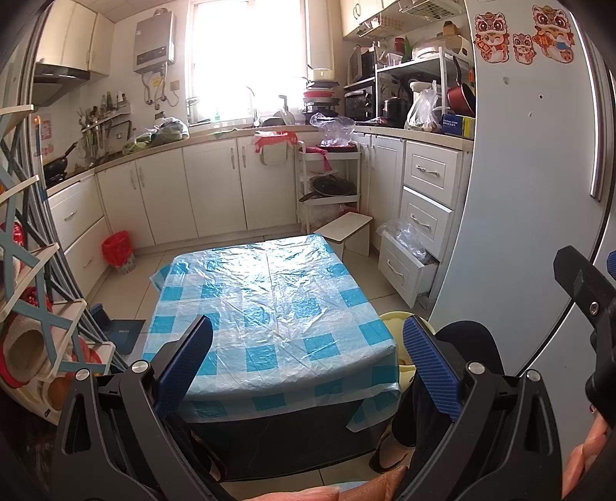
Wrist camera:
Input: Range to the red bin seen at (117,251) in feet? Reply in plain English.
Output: Looks like 4.1ft.
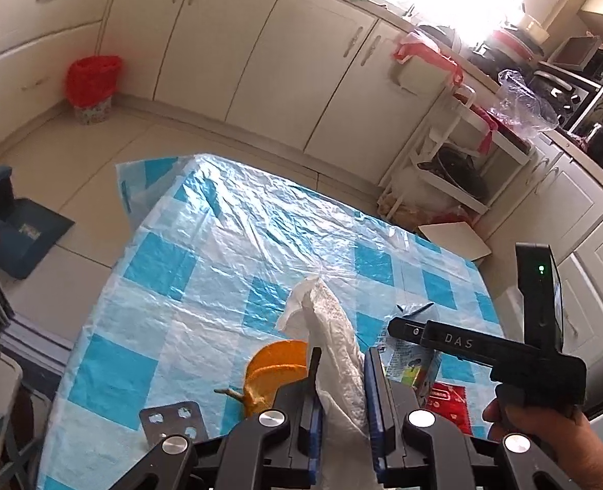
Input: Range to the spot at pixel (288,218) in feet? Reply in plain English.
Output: Looks like 1.3ft.
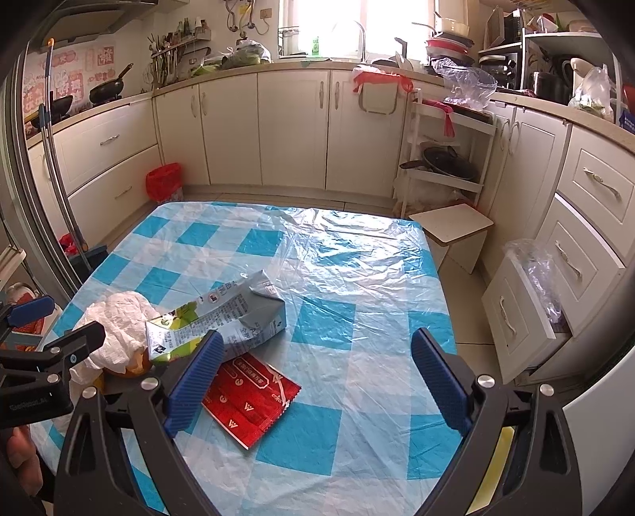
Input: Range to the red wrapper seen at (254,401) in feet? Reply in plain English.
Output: Looks like 0.6ft.
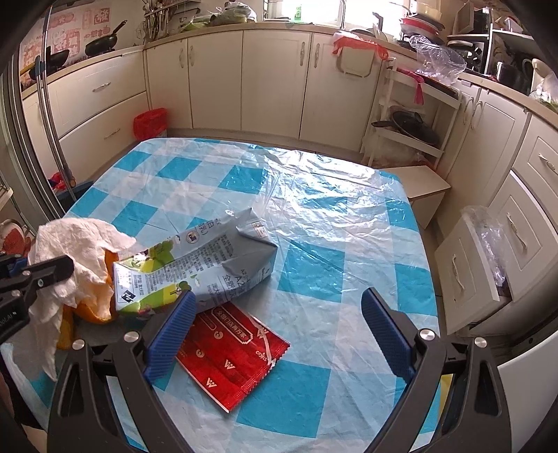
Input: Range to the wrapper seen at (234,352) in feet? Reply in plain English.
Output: Looks like 0.4ft.
